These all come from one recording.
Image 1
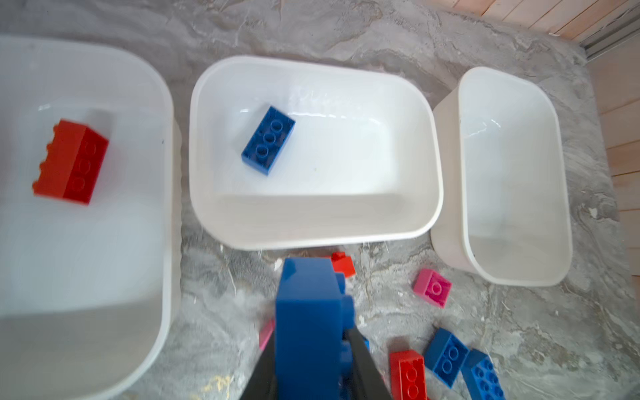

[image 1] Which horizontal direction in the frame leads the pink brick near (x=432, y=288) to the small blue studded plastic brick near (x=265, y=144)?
left
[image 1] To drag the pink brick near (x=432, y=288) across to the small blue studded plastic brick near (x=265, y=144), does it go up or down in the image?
up
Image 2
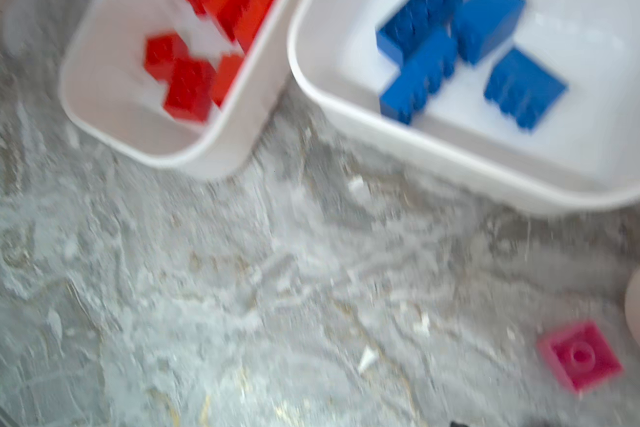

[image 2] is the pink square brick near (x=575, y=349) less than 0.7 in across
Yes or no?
no
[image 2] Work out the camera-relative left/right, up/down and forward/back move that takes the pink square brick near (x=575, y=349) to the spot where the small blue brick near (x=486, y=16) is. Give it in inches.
1.7 in left, 8.4 in up and 1.1 in forward
